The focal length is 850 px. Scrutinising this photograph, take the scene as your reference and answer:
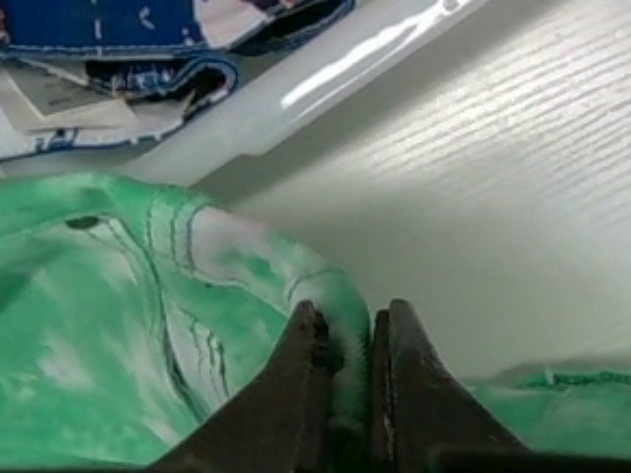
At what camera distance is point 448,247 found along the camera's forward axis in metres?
0.317

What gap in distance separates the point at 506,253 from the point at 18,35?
0.605 ft

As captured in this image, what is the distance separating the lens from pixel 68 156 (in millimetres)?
243

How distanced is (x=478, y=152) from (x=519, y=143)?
0.015 metres

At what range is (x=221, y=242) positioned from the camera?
183mm

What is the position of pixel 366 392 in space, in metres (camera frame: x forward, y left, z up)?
(0.106, -0.006, -0.019)

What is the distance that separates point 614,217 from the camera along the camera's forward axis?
30.3cm

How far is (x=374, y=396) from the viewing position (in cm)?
10.3

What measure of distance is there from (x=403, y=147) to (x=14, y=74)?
143 millimetres

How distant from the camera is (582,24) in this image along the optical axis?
30.1 centimetres

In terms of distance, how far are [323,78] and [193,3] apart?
0.214 feet

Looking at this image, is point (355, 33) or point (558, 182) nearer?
point (355, 33)

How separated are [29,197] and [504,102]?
0.565ft

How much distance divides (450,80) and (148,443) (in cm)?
16.5

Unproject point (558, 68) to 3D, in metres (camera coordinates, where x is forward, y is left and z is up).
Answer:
(0.303, -0.089, 0.061)

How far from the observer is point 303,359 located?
11.3 cm

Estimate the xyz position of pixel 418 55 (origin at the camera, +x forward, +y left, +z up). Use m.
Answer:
(0.314, -0.039, 0.068)

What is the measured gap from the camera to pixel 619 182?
30.2cm

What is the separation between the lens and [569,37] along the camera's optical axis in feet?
0.991
